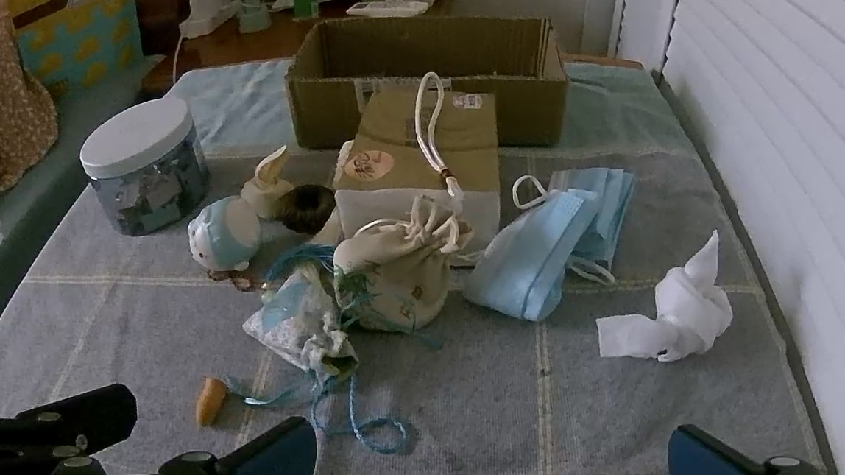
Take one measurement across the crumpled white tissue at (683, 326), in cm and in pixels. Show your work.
True size ≈ 4.6 cm
Edge pixels: (654, 287), (704, 354)
Size in the image = √((704 − 654)² + (354 − 287)²) = 84 px
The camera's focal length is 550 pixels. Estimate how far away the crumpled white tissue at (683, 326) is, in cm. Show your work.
Distance from the camera = focal length × true size / size in the image = 550 × 4.6 / 84 = 30.1 cm
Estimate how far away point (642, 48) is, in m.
0.809
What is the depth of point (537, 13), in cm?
102.6
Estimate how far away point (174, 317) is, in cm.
30.7
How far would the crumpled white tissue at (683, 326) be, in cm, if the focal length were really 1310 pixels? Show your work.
Distance from the camera = focal length × true size / size in the image = 1310 × 4.6 / 84 = 71.7 cm
